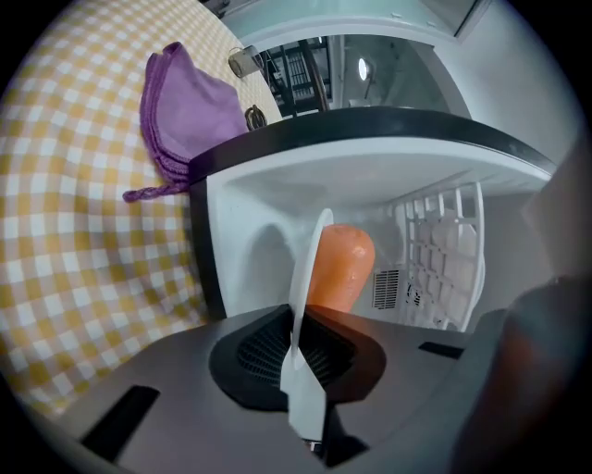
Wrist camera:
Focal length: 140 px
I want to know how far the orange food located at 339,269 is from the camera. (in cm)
9.6
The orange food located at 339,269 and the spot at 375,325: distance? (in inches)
1.7
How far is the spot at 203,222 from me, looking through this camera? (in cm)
8.4
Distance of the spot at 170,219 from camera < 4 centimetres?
no
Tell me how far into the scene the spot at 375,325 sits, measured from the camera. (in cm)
6.2
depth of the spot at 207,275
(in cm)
8.9
